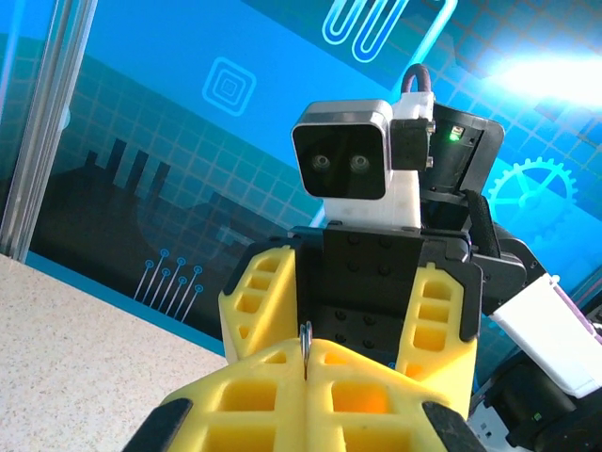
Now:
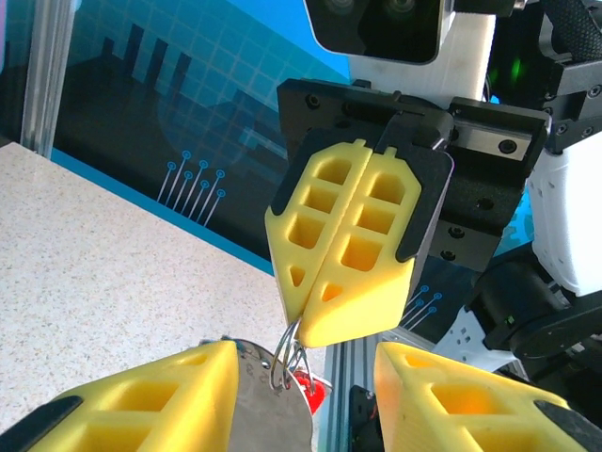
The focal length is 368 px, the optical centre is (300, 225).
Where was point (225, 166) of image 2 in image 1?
[202, 262]
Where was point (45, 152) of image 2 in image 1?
[20, 256]
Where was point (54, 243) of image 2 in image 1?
[23, 355]
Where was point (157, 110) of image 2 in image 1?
[136, 213]
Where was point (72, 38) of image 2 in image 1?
[58, 151]
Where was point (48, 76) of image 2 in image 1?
[31, 186]
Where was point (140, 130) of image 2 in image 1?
[119, 231]
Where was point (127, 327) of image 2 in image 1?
[98, 444]
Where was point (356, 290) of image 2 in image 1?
moved
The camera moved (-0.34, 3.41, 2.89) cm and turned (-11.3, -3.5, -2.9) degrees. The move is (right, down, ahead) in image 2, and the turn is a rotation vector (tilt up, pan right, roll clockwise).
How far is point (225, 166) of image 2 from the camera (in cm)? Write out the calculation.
In image 1: (202, 262)
Lens distortion: small
With the camera's turn undone = (202, 262) rotated by (11.3, 3.5, 2.9) degrees = (226, 185)
Disparity in y = 185 − 166 = 19 px
Pixels from centre = 185 − 225 = -40 px
Depth = (focal length × move down − pixels from centre × move ahead) ÷ disparity = (368 × 3.41 − (-40) × 2.89) ÷ 19 = (1254.88 − (-115.6)) ÷ 19 = 1370.48 ÷ 19 = 72.1 cm
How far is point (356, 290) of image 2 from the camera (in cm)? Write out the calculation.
In image 1: it moved, so can't triangulate
Depth by eye ≈ 10.5 cm
